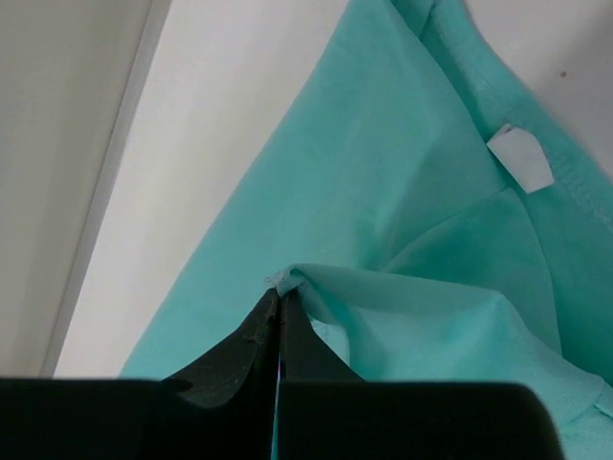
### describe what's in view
A dark gripper is pinching a fold of teal cloth with a small white tag, lying on a pale surface.

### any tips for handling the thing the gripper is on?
Pinch it firmly and lift slowly so the soft material doesn't slip or snag.

### Depth of the point at column 495, row 193 from the viewer? I need it in cm.
approx. 19.6 cm

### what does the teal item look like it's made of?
It looks like a soft woven or knit fabric.

### Give me the direct distance from the spot at column 385, row 186 to the point at column 495, row 193. I need it in cm.
approx. 5.0 cm

